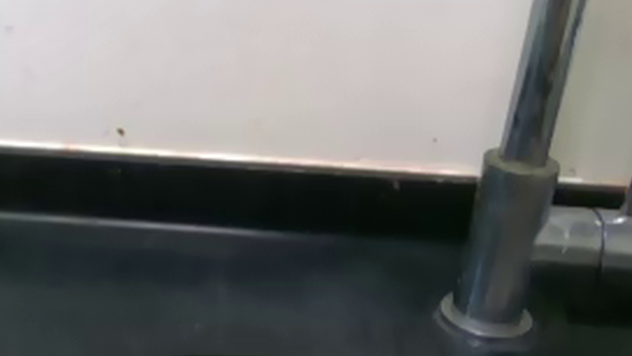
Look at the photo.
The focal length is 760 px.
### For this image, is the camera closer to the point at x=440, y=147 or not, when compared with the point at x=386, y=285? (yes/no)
No.

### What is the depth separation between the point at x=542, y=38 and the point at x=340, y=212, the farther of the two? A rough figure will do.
109 mm.

